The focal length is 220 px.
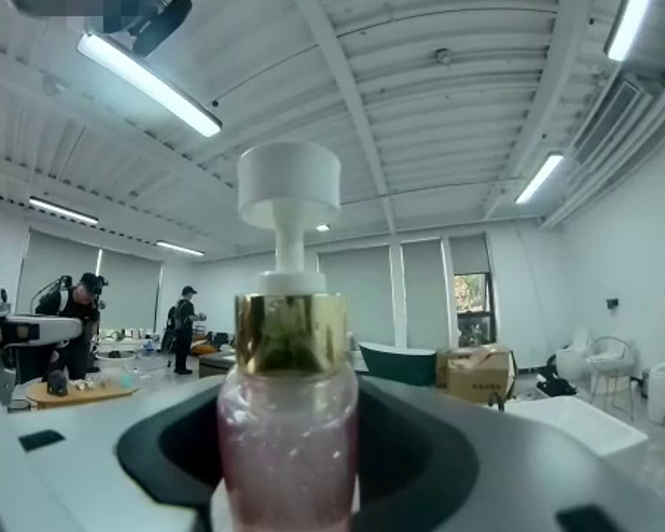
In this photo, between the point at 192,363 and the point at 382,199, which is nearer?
the point at 382,199

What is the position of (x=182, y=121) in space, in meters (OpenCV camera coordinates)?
(-1.319, -1.354, 1.545)

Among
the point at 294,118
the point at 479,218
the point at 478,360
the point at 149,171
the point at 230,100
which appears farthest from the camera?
the point at 479,218

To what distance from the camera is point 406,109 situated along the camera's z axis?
175.6cm

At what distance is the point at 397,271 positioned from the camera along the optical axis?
4289mm

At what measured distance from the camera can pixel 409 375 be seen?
3.296 metres

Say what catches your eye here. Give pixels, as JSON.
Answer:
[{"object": "pink pump bottle", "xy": [289, 459]}]

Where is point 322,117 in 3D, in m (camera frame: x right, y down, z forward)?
(-0.055, -1.342, 1.809)

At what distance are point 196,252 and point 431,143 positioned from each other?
484.1 cm

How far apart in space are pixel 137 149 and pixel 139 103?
0.482 m

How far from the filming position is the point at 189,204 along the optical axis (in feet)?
9.897

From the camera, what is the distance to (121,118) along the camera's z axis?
49.86 inches

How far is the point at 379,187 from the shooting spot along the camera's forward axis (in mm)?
2716

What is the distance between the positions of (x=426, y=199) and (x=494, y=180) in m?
1.037

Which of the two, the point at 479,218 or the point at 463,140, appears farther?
the point at 479,218

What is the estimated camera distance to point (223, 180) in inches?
100.57

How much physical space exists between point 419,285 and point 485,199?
1.866 m

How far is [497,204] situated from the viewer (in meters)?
3.023
